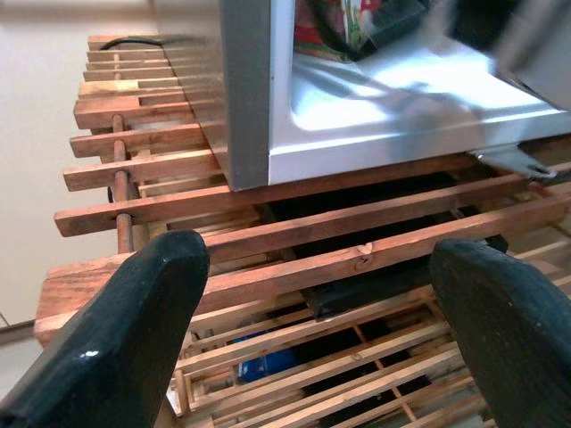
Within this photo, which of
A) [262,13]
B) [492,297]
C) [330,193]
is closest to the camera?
[492,297]

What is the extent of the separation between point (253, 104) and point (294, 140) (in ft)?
0.120

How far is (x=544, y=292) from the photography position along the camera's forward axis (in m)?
0.065

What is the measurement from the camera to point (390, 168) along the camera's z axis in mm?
251

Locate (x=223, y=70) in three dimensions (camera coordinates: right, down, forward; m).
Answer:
(-0.031, -0.068, 0.167)

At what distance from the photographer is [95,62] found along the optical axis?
1.363 feet

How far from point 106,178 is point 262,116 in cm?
12.1

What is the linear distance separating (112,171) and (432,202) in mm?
209

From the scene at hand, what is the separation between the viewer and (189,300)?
0.287ft

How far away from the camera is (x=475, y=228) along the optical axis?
8.70 inches

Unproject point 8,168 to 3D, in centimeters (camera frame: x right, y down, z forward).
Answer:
(-45.4, -7.7, 57.5)

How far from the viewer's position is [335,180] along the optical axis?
0.238 m

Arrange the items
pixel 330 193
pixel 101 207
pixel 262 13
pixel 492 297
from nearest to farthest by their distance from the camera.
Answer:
pixel 492 297, pixel 262 13, pixel 101 207, pixel 330 193

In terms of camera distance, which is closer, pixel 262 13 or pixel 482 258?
pixel 482 258

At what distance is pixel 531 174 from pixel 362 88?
0.133 m

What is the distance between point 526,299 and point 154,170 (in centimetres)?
22.3

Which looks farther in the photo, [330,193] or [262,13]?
[330,193]

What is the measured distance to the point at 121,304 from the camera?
62 mm

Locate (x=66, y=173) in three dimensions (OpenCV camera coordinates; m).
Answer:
(-0.145, -0.027, 0.232)

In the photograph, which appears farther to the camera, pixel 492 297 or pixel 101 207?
pixel 101 207

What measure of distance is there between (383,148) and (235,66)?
0.113 meters

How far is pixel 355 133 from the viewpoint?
0.224m

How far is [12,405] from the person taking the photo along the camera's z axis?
0.050m
